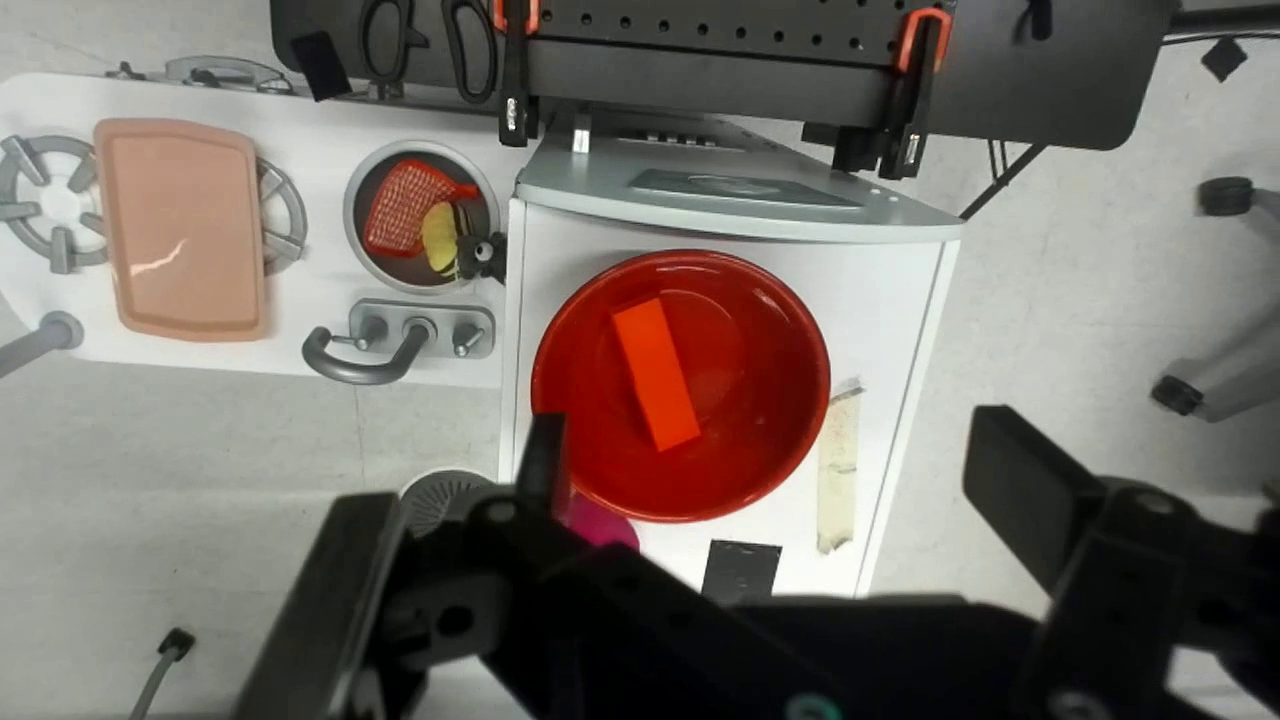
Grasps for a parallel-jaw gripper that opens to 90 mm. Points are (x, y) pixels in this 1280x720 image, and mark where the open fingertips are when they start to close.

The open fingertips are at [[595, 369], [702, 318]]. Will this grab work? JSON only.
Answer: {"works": true}

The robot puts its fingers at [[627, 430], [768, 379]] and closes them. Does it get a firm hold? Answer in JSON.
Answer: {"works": false, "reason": "too_narrow"}

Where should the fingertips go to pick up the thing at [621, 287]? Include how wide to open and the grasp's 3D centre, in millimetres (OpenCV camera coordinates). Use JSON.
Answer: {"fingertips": [[614, 375], [695, 354]], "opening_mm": 49, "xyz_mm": [10, 3, 432]}

